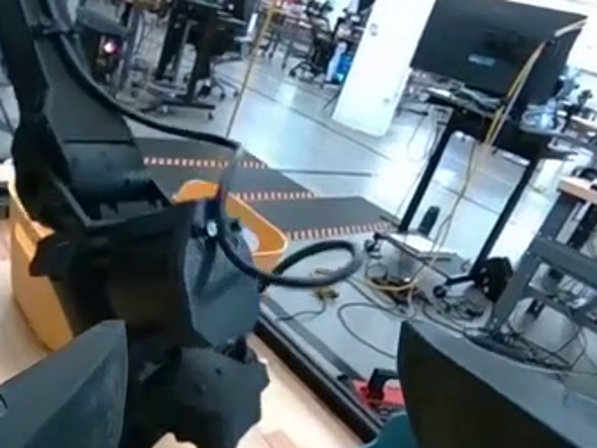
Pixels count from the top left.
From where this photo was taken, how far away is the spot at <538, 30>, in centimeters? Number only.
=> 286.9
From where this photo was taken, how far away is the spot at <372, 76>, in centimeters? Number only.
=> 564.7
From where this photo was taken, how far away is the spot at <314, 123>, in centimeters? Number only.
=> 596.1
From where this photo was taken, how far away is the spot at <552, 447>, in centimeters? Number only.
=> 6.9
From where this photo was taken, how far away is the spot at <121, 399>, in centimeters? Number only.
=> 9.5
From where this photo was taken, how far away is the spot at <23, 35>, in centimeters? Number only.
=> 34.0
